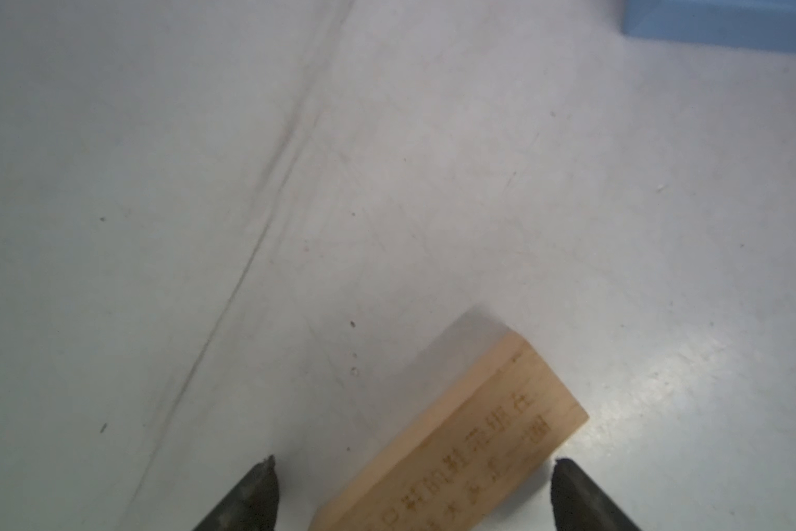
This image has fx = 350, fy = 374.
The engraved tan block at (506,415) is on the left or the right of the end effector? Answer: right
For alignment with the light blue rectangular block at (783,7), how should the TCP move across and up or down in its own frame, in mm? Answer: right by 81mm / up by 102mm
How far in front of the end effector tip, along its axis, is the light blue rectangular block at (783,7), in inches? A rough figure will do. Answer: around 1in
